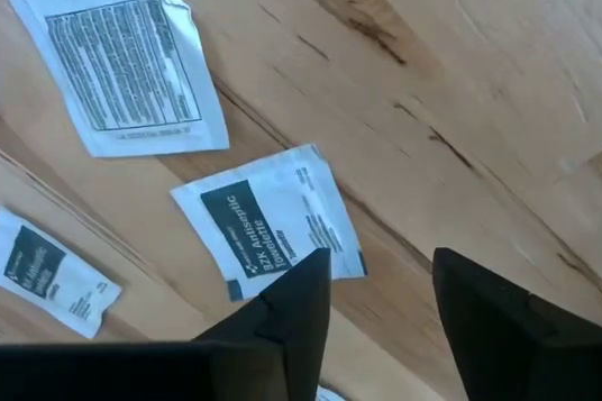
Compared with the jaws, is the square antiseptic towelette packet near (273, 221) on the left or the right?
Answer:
My answer: left.
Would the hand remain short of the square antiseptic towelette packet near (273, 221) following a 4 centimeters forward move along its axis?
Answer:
no
